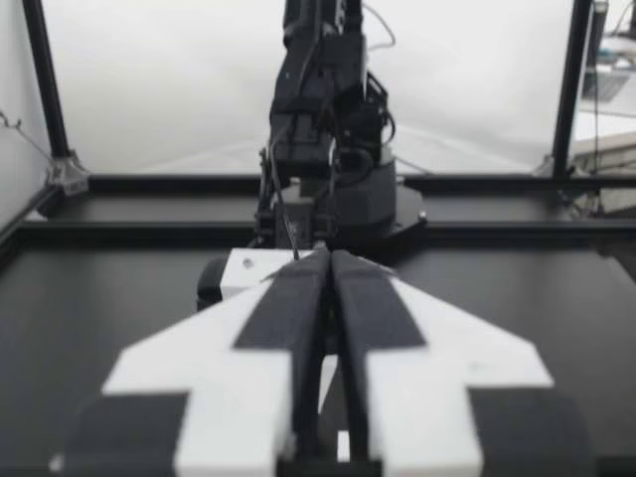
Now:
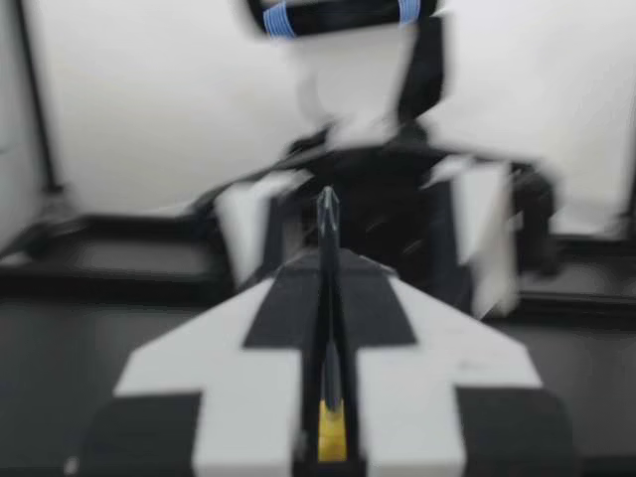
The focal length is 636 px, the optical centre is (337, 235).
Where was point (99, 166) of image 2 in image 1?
[99, 133]
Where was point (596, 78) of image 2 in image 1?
[526, 37]
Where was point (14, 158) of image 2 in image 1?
[26, 130]
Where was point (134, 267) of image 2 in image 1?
[138, 219]
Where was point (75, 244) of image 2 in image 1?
[84, 202]
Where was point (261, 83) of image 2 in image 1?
[237, 54]
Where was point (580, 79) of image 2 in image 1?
[513, 40]
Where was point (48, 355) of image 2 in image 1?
[78, 289]
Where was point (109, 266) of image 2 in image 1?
[117, 219]
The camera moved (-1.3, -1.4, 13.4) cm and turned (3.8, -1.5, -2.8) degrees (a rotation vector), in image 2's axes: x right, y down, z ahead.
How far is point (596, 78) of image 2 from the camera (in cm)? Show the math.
Same point in image 1: (526, 37)
Lens distortion: small
Without the rotation = (526, 37) rotated by (-3.8, 1.5, 2.8) degrees = (549, 91)
Disparity in x = 549 - 596 = -47 px
Pixels from centre = 549 - 337 = 212 px
Depth = (focal length · move right - pixels from centre · move ahead) / disparity = (636 · (-1.3) - 212 · 13.4) / (-47) = (-826.8 - 2840.8) / (-47) = -3667.6 / (-47) = 78.0 cm
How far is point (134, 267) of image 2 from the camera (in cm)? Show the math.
Same point in image 1: (138, 219)
Lens distortion: small
Without the rotation = (138, 219) rotated by (-3.8, 1.5, 2.8) degrees = (156, 252)
Disparity in x = 156 - 134 = 22 px
Pixels from centre = 156 - 337 = -181 px
Depth = (focal length · move right - pixels from centre · move ahead) / disparity = (636 · (-1.3) - (-181) · 13.4) / 22 = (-826.8 - (-2425.4)) / 22 = 1598.6 / 22 = 72.7 cm
